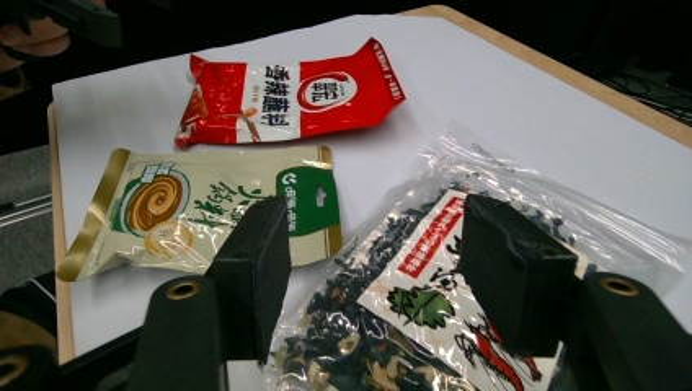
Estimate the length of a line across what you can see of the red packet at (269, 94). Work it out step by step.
Actual span ≈ 20.2 cm
Endpoints: (187, 103), (397, 82)
Span in the image = √((397 − 187)² + (103 − 82)²) = 211 px
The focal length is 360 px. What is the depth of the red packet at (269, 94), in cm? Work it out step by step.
Distance = focal length × actual span / span in the image = 360 × 20.2 / 211 = 34.5 cm
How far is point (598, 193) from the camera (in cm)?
29.1
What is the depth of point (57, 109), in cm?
36.3
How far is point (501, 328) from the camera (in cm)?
7.9
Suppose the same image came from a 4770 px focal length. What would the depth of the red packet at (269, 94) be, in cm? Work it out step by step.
Distance = focal length × actual span / span in the image = 4770 × 20.2 / 211 = 456.7 cm
